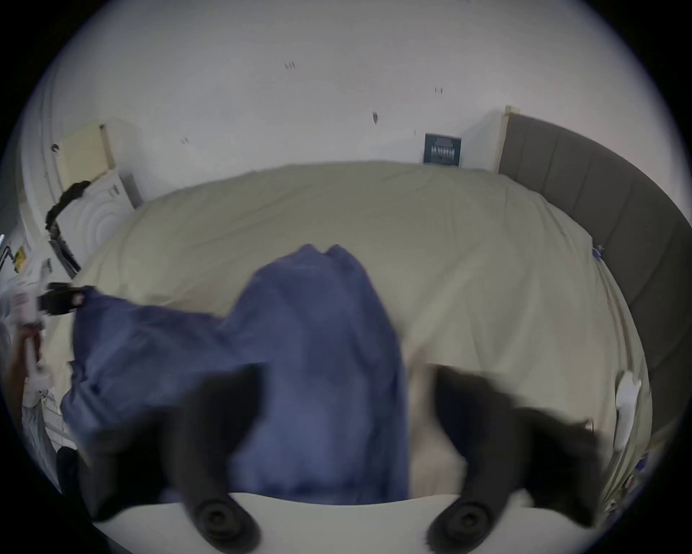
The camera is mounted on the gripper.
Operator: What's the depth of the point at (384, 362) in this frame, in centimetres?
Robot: About 18.7 centimetres.
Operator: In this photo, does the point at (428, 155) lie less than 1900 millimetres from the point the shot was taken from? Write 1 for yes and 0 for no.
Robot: 1
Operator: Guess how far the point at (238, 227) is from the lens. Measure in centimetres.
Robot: Looks like 40.3 centimetres.
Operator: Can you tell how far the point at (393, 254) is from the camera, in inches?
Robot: I'd say 12.0 inches.
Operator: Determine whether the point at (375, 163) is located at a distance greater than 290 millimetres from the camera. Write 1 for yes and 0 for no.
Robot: 1
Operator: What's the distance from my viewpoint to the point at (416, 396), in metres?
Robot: The depth is 0.168 metres.
